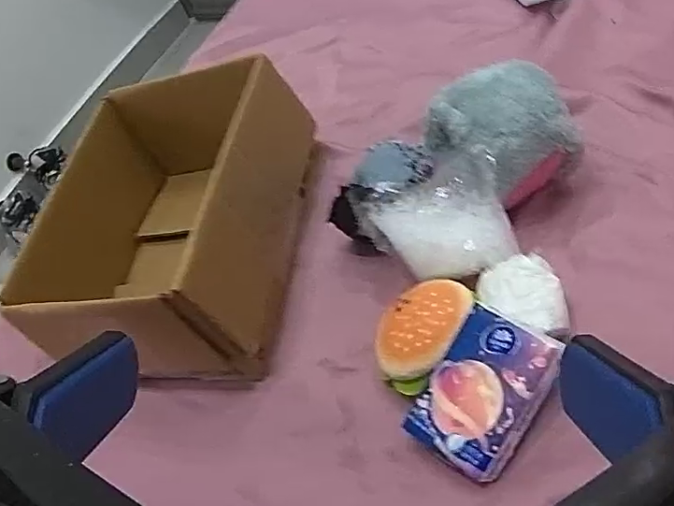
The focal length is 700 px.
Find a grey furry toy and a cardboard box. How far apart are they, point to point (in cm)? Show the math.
Grey furry toy: pixel (509, 114), depth ≈ 36.1 cm
Cardboard box: pixel (166, 232), depth ≈ 51.6 cm
Gap across the image ≈ 23.4 cm
Depth gap = 51.6 - 36.1 = 15.5 cm
Straight-line distance = sqrt(gap across the image^2 + depth gap^2) = sqrt(23.4^2 + 15.5^2) = 28.1 cm
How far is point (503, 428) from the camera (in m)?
0.290
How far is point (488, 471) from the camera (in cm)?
28.9
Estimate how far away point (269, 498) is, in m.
0.343
